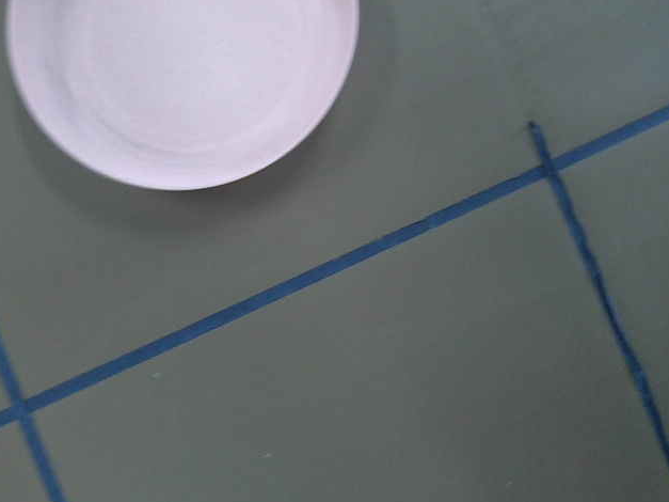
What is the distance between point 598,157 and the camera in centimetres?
37.3

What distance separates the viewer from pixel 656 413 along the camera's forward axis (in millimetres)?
365

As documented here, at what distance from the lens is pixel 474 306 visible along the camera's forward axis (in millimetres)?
366

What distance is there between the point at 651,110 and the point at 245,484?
0.41 metres

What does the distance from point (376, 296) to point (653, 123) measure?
0.813 ft

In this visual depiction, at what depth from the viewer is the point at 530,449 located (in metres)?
0.36

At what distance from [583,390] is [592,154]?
6.94 inches

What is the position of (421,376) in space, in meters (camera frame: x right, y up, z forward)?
(0.064, -0.092, 0.363)

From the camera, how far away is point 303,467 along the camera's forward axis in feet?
1.18

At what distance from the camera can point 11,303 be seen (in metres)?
0.36

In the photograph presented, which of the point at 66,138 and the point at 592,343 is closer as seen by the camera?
the point at 66,138

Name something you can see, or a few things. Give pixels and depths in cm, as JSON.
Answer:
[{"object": "pink plate", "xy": [180, 83], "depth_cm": 35.8}]

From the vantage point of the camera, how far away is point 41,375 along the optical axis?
35.6 cm

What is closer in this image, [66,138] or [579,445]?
[66,138]

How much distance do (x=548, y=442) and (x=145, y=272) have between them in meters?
0.32

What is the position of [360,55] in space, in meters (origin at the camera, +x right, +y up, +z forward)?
(0.019, 0.145, 0.370)

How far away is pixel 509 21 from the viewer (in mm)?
377
